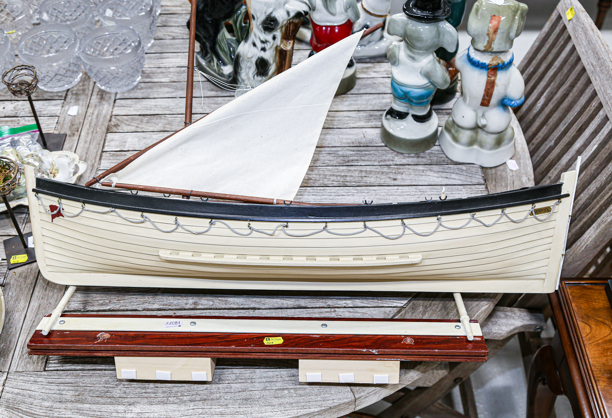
What is the length of the white wooden block located at (349,371) at its widest or tallest, whichever is longer? Answer in millimeters. Answer: 117 millimeters
Longest side of the white painted hull — how long? Answer in millimeters. Answer: 636 millimeters
Could you work out the distance between the clear glass dish located at (113,57) and the white painted hull located at (301,255)? Answer in millimeters. Answer: 464 millimeters
Judging by the image, how wide do you think the clear glass dish located at (113,57) is? Answer in millimeters. Answer: 95 millimeters
Which is further off, the clear glass dish located at (113,57) or the white wooden block located at (349,371)? Answer: The clear glass dish
